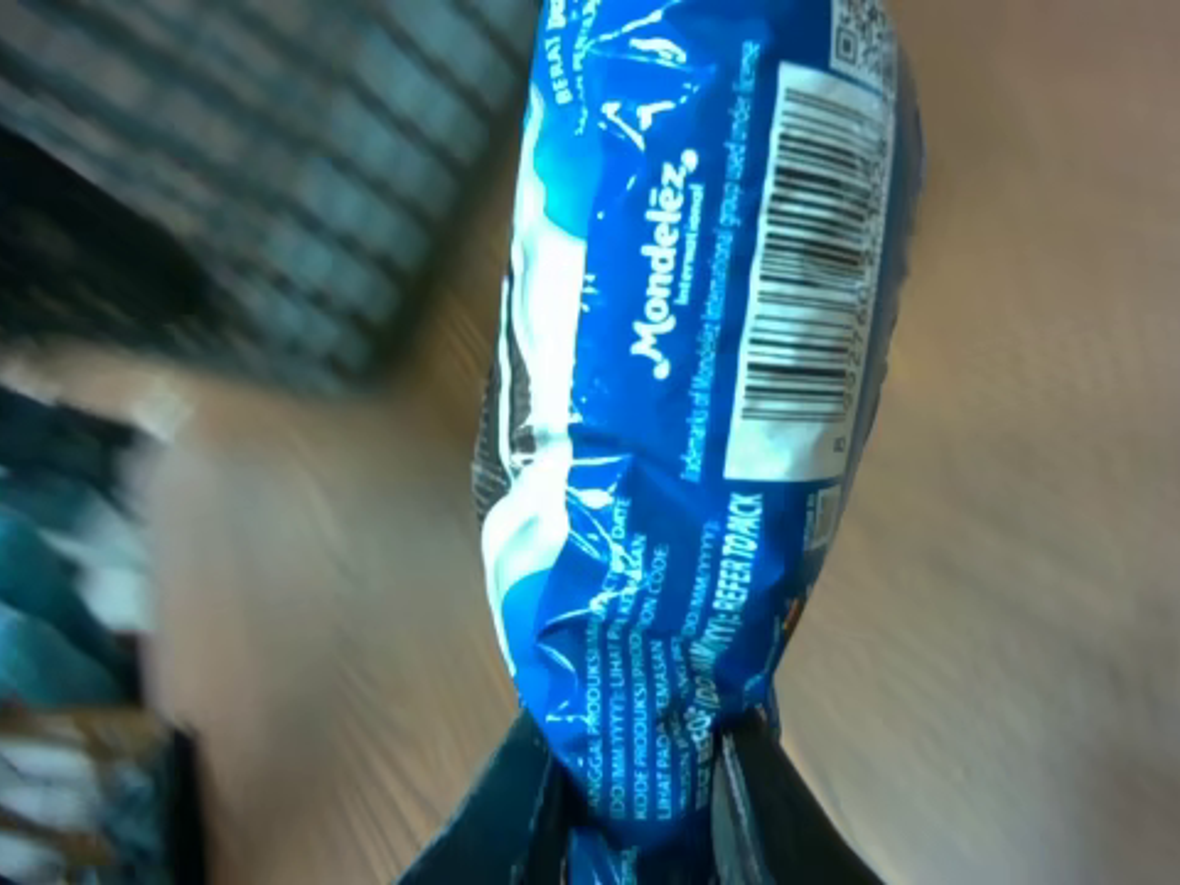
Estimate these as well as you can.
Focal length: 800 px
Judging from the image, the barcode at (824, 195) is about 3.6 cm long.
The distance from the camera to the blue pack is 6.8 cm.
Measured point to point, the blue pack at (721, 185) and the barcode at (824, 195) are 1.0 cm apart.
